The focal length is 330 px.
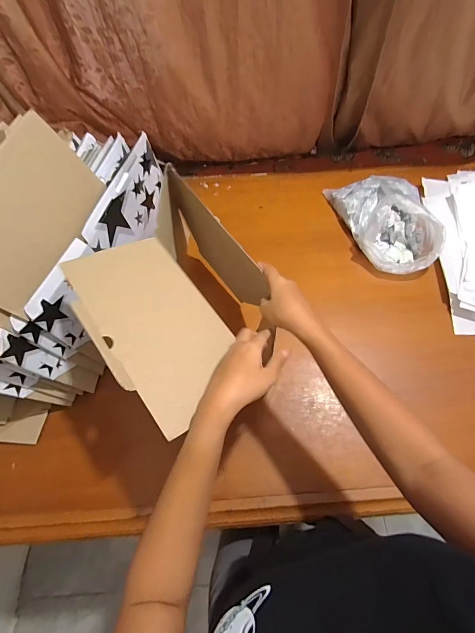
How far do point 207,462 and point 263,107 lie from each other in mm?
754

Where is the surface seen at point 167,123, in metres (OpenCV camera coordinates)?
(-0.166, -0.465, 0.797)

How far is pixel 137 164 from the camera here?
624mm

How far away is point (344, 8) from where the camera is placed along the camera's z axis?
56.5 centimetres

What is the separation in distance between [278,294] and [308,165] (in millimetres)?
656

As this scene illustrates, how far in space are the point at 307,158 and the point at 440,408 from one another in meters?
0.74

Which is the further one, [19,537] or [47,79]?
[47,79]

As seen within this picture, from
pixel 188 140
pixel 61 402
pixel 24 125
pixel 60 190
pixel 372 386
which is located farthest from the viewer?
pixel 188 140

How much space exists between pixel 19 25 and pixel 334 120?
636 millimetres

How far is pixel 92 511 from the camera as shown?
52.7 centimetres

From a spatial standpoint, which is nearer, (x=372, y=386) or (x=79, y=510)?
(x=372, y=386)

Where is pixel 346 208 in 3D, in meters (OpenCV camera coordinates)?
(0.252, -0.249, 0.750)

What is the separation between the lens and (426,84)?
2.229ft

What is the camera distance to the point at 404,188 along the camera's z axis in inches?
28.52

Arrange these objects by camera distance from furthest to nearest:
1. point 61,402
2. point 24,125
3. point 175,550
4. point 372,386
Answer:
1. point 61,402
2. point 24,125
3. point 372,386
4. point 175,550

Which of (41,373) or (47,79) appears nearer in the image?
(41,373)

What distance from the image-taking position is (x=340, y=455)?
0.56 m

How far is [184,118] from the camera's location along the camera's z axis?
2.542 ft

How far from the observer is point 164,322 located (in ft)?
1.46

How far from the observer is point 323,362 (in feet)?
1.25

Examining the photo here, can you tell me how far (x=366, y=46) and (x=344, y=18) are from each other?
0.06m

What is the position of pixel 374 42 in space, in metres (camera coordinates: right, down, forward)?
(0.251, -0.502, 0.590)

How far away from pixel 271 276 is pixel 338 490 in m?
0.35
